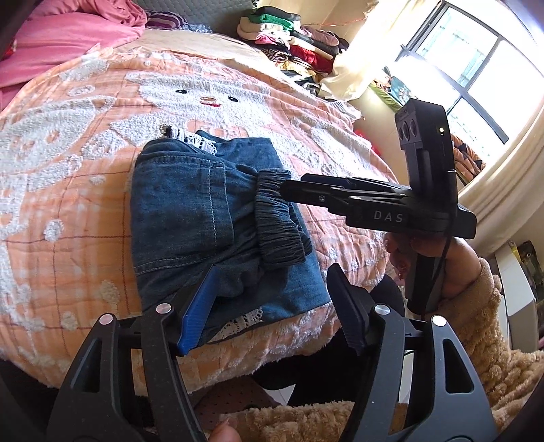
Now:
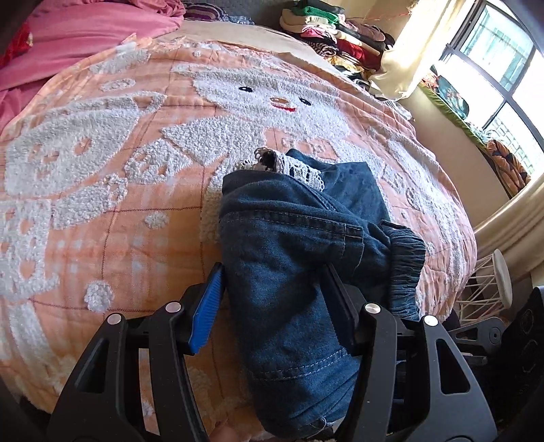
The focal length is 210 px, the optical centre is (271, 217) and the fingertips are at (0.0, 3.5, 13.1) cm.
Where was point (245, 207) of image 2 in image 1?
[145, 158]
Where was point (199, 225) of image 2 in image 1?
[125, 182]
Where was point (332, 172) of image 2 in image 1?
[228, 143]
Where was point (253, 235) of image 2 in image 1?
[147, 172]
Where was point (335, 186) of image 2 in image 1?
[232, 154]
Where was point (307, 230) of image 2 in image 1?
[181, 163]
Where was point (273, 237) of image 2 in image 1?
[158, 170]
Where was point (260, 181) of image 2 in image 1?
[157, 143]
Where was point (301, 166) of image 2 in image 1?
[194, 136]
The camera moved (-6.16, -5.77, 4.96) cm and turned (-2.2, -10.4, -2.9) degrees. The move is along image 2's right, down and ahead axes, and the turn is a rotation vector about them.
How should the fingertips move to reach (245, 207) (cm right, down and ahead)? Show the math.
Same point in image 1: (145, 158)
Lens distortion: too large to triangulate
Estimated depth ≈ 12.3 cm
Right of the camera = (x − centre x) × depth ÷ focal length = (245 − 271) × 12.3 ÷ 210 = -1.5 cm
Down from the camera = (y − centre y) × depth ÷ focal length = (207 − 217) × 12.3 ÷ 210 = -0.6 cm
Offset = (right, down, depth) − fingertips = (-1.5, -0.6, 12.3) − (0.0, 3.5, 13.1) = (-1.5, -4.1, -0.8) cm
Between the fingers? no
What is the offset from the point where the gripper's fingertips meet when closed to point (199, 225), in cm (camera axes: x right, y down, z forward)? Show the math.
Same point in image 1: (125, 182)
Lens distortion: too large to triangulate
Estimated depth ≈ 15.5 cm
Right of the camera ≈ -5.5 cm
Down from the camera ≈ 0.6 cm
Offset = (right, down, depth) − fingertips = (-5.5, 0.6, 15.5) − (0.0, 3.5, 13.1) = (-5.5, -2.9, 2.4) cm
Between the fingers? no
